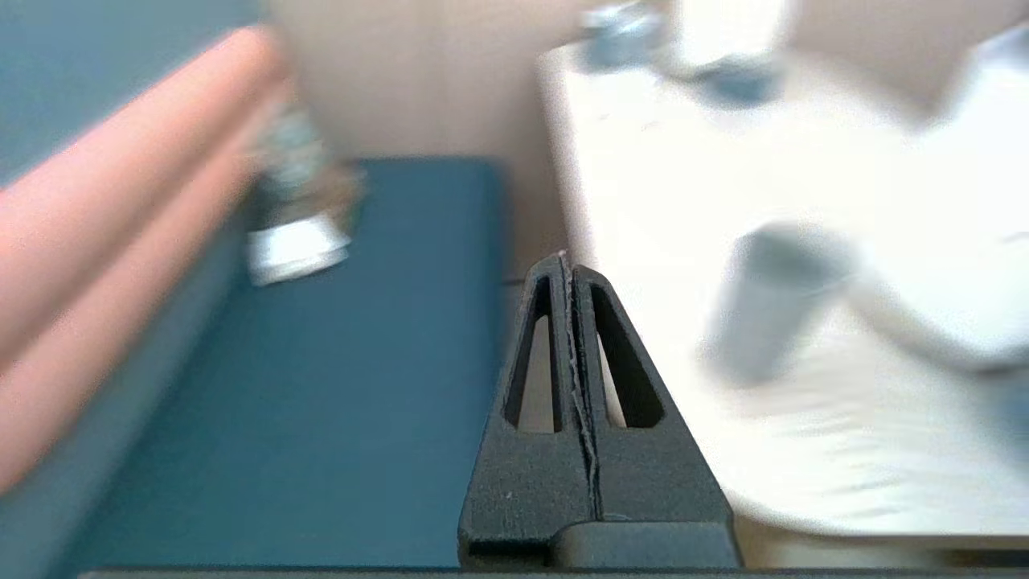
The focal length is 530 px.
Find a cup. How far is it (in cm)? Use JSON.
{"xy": [791, 264], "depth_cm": 42.3}
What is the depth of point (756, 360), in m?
0.421
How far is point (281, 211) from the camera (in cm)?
102.4
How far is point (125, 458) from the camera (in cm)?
63.5
